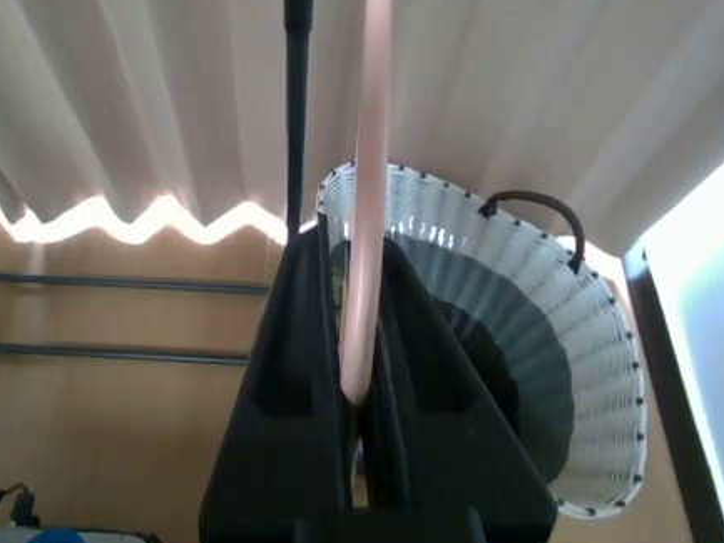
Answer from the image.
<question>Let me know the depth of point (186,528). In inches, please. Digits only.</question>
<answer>38.3</answer>
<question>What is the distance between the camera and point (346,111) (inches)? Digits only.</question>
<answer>37.2</answer>
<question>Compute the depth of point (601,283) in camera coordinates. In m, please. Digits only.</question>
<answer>0.748</answer>
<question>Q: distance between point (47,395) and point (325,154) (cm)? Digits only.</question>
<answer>74.2</answer>
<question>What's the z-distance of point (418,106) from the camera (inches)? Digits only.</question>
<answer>37.7</answer>
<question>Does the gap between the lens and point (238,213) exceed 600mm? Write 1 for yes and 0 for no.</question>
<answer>1</answer>
